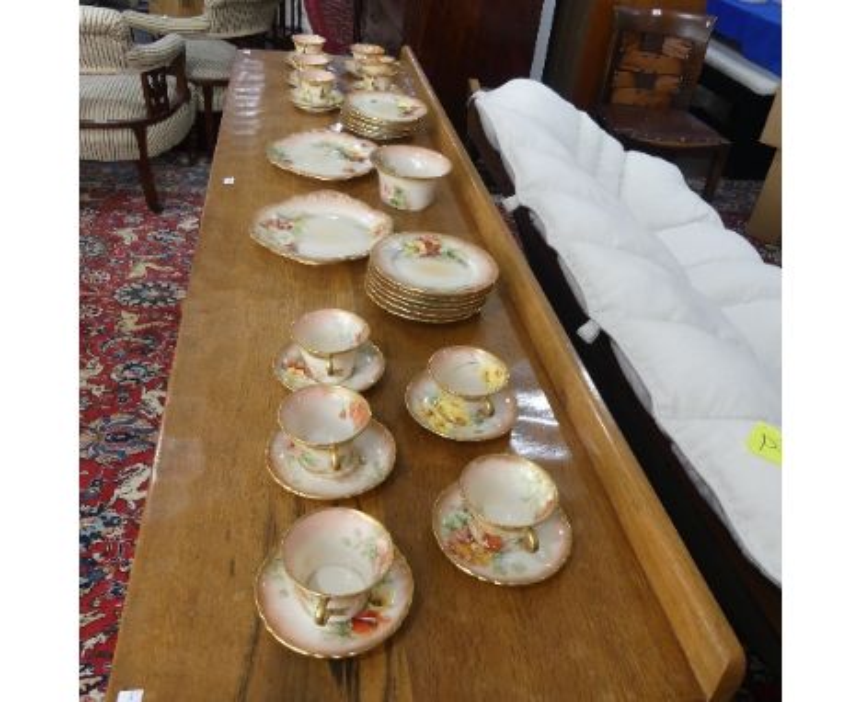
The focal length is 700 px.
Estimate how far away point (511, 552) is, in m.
0.717
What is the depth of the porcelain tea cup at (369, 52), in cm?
193.7
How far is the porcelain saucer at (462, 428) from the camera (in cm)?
87.5
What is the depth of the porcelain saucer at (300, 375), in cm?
92.1
